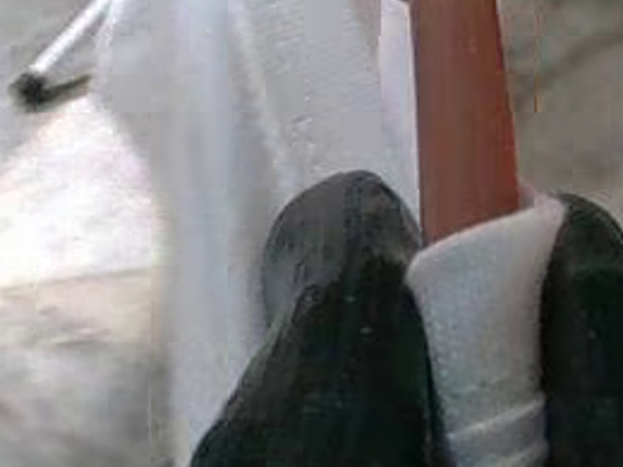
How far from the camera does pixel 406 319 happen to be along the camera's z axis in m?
0.07

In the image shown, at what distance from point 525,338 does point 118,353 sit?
88.9 centimetres

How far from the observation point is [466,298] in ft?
0.23

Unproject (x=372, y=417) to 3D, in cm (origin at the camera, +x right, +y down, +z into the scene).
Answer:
(0.4, 1.1, 6.0)

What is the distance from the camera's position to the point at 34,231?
991 millimetres

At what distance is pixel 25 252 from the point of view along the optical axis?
3.215 ft

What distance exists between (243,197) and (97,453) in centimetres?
80.1

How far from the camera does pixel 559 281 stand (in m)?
0.07

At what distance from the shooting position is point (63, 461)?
87.9 cm

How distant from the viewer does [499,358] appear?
0.07m

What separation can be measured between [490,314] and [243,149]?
0.215 feet

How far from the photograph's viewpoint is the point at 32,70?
1060 mm

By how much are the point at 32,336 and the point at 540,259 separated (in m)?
0.91

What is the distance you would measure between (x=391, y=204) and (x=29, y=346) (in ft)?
2.95

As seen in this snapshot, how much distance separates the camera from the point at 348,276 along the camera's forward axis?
71mm

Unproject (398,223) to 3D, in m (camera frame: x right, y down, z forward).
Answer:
(0.007, -0.001, 0.078)

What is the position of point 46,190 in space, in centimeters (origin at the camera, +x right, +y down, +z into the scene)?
(-26.9, -4.5, 101.6)
